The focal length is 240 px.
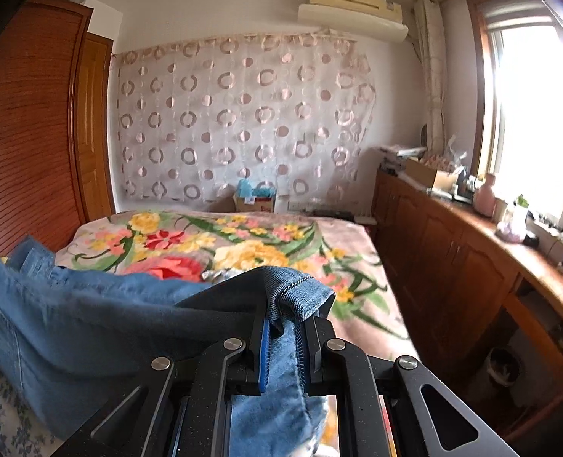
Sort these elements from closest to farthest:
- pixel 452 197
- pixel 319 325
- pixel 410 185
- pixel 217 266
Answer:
pixel 319 325 < pixel 217 266 < pixel 452 197 < pixel 410 185

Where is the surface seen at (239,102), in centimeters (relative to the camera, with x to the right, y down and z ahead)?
(-30.7, -93.0, 152.1)

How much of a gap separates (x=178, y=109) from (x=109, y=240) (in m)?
1.183

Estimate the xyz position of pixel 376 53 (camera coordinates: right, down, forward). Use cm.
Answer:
(72.2, -136.2, 130.8)

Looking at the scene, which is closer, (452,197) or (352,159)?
(452,197)

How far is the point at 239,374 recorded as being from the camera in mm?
62

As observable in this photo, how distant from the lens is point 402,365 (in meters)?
0.059

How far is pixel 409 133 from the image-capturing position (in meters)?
1.583

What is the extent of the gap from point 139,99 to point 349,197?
1.921m

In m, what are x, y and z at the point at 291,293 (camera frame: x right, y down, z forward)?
(0.005, 0.029, 0.101)

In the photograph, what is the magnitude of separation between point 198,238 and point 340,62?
155.7 centimetres

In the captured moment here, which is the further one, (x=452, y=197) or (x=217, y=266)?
(x=452, y=197)

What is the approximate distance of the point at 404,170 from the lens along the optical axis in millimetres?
1402

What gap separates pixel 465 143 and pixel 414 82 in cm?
71.8

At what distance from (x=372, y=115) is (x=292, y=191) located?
2.873 ft

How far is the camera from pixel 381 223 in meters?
1.646

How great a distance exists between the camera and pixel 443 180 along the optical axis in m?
1.068

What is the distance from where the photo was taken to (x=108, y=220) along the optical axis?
977mm

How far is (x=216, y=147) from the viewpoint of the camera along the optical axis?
165.7 cm

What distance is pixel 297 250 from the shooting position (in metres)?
0.930

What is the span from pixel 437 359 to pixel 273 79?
198.5 centimetres

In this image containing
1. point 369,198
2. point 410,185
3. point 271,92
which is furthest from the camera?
point 369,198

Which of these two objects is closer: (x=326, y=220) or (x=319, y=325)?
(x=319, y=325)
